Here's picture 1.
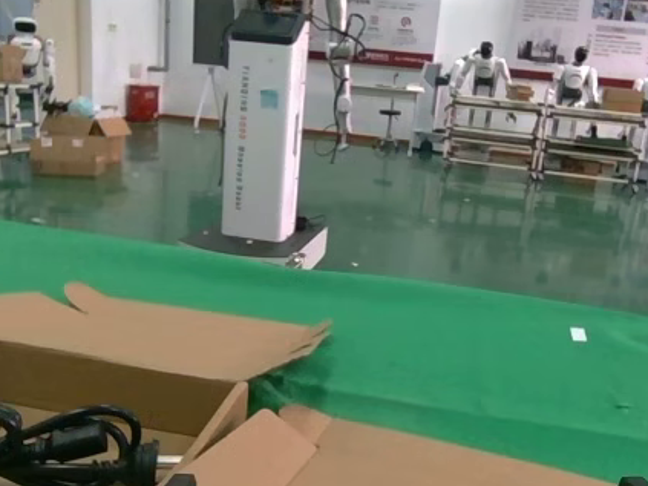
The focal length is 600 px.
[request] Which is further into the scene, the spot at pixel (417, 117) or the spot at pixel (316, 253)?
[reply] the spot at pixel (417, 117)
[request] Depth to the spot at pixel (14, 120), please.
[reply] approximately 532 centimeters
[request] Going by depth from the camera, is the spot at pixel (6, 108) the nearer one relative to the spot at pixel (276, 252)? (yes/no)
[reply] no
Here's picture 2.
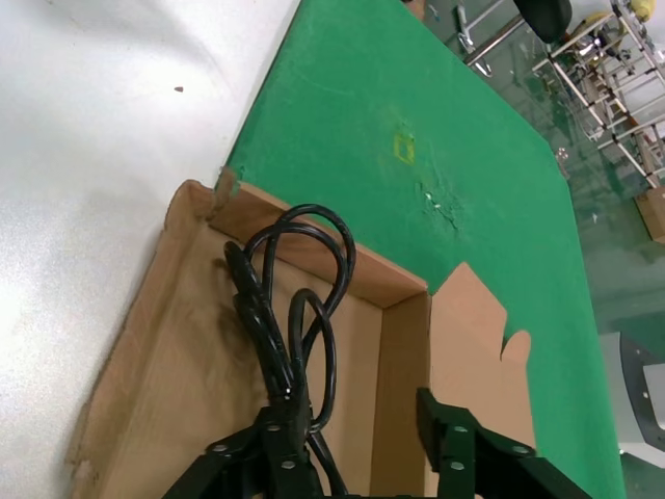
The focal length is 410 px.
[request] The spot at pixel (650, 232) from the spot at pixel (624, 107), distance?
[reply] approximately 130 centimeters
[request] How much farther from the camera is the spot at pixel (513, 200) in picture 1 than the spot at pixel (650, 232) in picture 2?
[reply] 87 centimeters
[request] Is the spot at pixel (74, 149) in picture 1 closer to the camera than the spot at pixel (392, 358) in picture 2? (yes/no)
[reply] no
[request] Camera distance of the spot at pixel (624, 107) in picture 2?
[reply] approximately 409 centimeters
